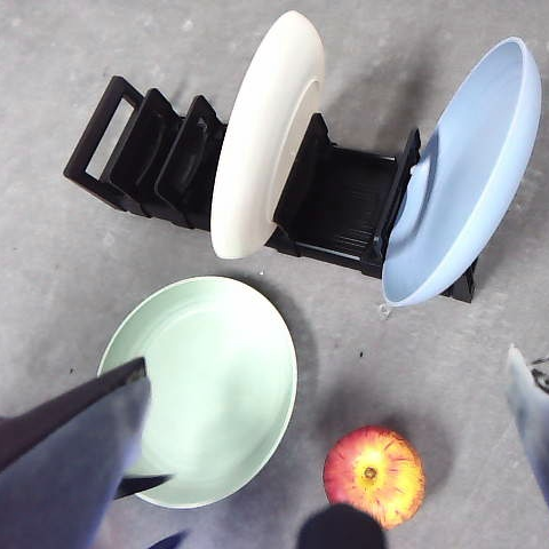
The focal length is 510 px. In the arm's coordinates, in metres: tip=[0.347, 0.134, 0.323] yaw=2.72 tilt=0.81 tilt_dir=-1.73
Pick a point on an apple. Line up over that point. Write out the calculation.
Apple: pixel (375, 476)
Spot straight below the gripper: (430, 455)
Gap right in the image ≈ -0.033 m
Gap up in the image ≈ -0.017 m
Image right, in the arm's axes = (cos(yaw), sin(yaw)) = (cos(2.72), sin(2.72)) = (-0.912, 0.409)
Image up, in the arm's axes = (-sin(yaw), cos(yaw)) = (-0.409, -0.912)
Move = gap right × image right + gap up × image up = -0.033 × (-0.912, 0.409) + (-0.017) × (-0.409, -0.912) = (0.037, 0.002) m
Goal = tip + move = (0.347, 0.134) + (0.037, 0.002) = (0.384, 0.136) m
Distance to move = √(0.037² + 0.002²) = 0.037 m
Lined up already (within 0.02 m)? 0.037 ≥ 0.02, so no
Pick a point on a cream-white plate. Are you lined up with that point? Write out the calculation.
Cream-white plate: pixel (264, 133)
Spot straight below the gripper: (430, 455)
Gap right in the image ≈ -0.080 m
Gap up in the image ≈ 0.185 m
Image right, in the arm's axes = (cos(yaw), sin(yaw)) = (cos(2.72), sin(2.72)) = (-0.912, 0.409)
Image up, in the arm's axes = (-sin(yaw), cos(yaw)) = (-0.409, -0.912)
Move = gap right × image right + gap up × image up = -0.080 × (-0.912, 0.409) + 0.185 × (-0.409, -0.912) = (-0.003, -0.201) m
Goal = tip + move = (0.347, 0.134) + (-0.003, -0.201) = (0.344, -0.067) m
Distance to move = √((-0.003)² + (-0.201)²) = 0.201 m
Lined up (within 0.02 m)? 0.201 ≥ 0.02, so no
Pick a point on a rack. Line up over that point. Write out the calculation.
Rack: pixel (142, 154)
Spot straight below the gripper: (430, 455)
Gap right in the image ≈ -0.253 m
Gap up in the image ≈ 0.271 m
Image right, in the arm's axes = (cos(yaw), sin(yaw)) = (cos(2.72), sin(2.72)) = (-0.912, 0.409)
Image up, in the arm's axes = (-sin(yaw), cos(yaw)) = (-0.409, -0.912)
Move = gap right × image right + gap up × image up = -0.253 × (-0.912, 0.409) + 0.271 × (-0.409, -0.912) = (0.120, -0.351) m
Goal = tip + move = (0.347, 0.134) + (0.120, -0.351) = (0.467, -0.217) m
Distance to move = √(0.120² + (-0.351)²) = 0.371 m
Lined up already (within 0.02 m)? 0.371 ≥ 0.02, so no
